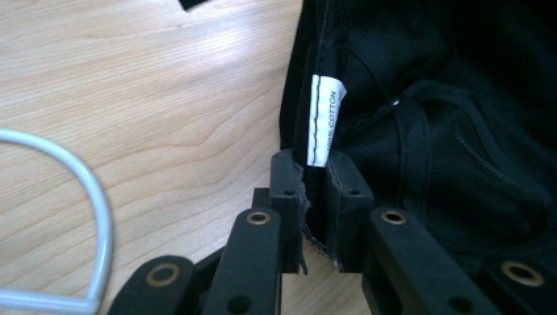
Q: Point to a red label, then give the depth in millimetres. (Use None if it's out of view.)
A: None
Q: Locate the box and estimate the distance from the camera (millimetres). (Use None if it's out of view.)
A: None
Q: Where in the image do you see a white sewn label, and how far from the camera (in millimetres)? (Use None if it's out of view.)
A: 323,118, 90 mm
